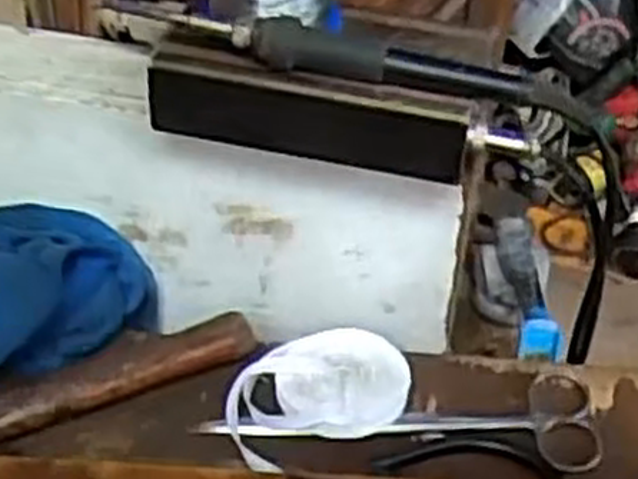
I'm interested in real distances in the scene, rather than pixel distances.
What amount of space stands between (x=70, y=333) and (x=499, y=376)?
0.211 meters

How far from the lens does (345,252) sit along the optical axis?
0.572 meters

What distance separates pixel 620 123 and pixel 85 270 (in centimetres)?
118.2

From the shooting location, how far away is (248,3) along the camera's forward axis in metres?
0.501

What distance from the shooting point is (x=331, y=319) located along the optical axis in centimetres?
60.3

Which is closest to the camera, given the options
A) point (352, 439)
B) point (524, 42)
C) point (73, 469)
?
point (73, 469)

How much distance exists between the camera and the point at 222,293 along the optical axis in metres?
0.598

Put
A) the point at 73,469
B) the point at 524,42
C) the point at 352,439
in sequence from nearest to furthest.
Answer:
the point at 73,469, the point at 352,439, the point at 524,42

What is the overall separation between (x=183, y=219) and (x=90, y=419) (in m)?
0.108

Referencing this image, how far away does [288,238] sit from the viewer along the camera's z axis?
0.570 m

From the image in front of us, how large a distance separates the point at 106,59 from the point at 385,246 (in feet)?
0.532

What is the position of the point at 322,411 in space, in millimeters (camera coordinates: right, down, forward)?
(2, 80, 525)

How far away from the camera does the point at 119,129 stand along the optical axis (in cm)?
53.6

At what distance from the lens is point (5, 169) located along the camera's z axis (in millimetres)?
561

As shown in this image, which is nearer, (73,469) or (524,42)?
(73,469)

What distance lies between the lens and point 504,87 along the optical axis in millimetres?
492

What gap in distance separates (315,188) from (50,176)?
0.421ft

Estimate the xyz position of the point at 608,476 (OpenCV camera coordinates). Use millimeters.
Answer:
(138, 113, 524)

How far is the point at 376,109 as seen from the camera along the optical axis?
1.624ft

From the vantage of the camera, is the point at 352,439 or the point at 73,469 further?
the point at 352,439

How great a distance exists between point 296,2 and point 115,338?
0.190m

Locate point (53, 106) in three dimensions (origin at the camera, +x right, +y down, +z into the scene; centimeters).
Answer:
(-12.1, -6.1, 53.1)

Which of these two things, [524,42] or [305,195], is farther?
[524,42]
